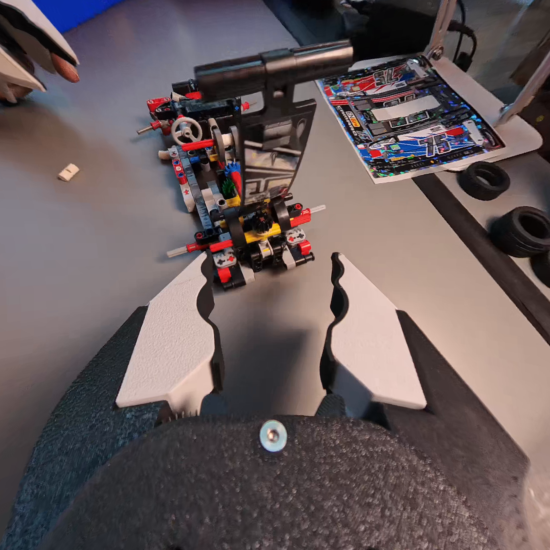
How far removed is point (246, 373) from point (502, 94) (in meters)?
2.487

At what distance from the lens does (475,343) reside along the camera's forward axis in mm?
177

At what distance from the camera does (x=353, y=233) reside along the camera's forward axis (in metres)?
0.212

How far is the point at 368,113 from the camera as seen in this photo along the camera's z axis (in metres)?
0.284

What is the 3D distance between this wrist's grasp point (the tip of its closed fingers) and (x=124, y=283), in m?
0.122

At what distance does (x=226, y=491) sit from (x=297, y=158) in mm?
106

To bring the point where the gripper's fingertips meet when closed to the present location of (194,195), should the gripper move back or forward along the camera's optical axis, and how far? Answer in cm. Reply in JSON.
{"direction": "forward", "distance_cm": 4.6}

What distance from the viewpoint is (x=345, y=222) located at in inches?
8.54

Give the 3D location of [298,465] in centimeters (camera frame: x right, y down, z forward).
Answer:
(0.5, 3.7, 4.5)

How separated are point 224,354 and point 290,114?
14.5cm

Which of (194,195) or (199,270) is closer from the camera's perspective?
(199,270)

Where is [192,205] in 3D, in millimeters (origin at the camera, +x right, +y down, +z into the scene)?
(-72, -60, 200)

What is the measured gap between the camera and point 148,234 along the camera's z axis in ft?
0.653

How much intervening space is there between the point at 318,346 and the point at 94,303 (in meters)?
0.169

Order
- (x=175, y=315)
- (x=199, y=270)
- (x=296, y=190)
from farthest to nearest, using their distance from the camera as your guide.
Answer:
(x=296, y=190) → (x=199, y=270) → (x=175, y=315)

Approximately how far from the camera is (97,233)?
0.196 meters

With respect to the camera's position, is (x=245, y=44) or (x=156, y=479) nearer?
(x=156, y=479)

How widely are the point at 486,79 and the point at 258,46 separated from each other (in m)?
2.296

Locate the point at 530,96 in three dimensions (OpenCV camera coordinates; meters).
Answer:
(0.273, -0.191, 0.247)

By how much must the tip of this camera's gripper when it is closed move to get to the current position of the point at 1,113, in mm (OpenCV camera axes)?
(-293, -159, 95)

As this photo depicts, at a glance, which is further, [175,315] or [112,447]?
[175,315]

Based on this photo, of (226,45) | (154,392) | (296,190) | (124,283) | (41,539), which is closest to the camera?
(41,539)

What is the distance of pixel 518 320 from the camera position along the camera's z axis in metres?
0.186

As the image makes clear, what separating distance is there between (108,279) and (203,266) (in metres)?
0.112

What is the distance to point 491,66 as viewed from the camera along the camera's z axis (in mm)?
1739

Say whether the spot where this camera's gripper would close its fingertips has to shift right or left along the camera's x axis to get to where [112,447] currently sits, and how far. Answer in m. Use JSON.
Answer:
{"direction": "left", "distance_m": 0.036}

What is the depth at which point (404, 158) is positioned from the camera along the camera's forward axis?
0.256m
